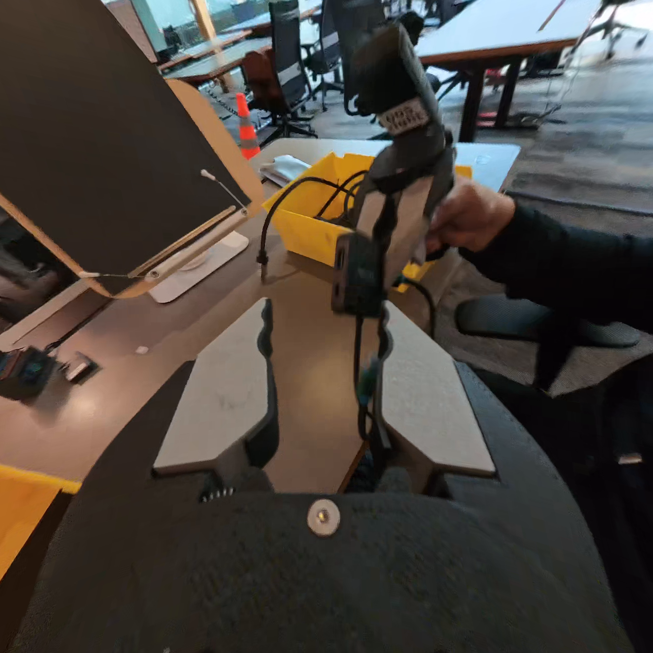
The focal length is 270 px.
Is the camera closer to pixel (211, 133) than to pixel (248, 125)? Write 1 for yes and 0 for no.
1
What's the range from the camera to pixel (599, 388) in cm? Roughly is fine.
32 centimetres
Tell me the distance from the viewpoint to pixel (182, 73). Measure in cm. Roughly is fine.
249 centimetres
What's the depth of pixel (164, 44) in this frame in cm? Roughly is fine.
489 centimetres
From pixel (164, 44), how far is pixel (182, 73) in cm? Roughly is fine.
396 centimetres
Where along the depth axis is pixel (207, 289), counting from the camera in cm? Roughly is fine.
54 centimetres
